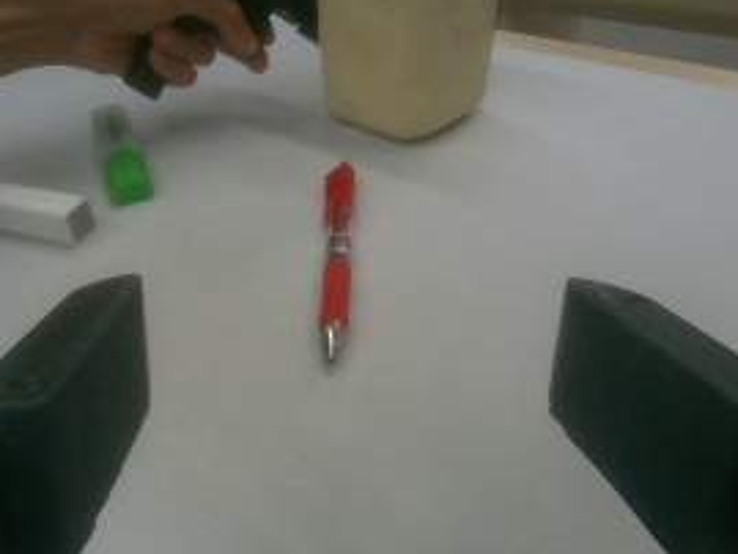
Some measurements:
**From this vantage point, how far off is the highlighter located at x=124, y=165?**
320 mm.

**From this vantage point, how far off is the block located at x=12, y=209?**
279 mm.

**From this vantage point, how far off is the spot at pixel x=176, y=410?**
205 mm.

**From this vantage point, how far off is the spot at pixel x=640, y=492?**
87 mm.

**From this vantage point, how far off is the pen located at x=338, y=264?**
252 mm.

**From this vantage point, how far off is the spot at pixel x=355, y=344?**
232 mm.

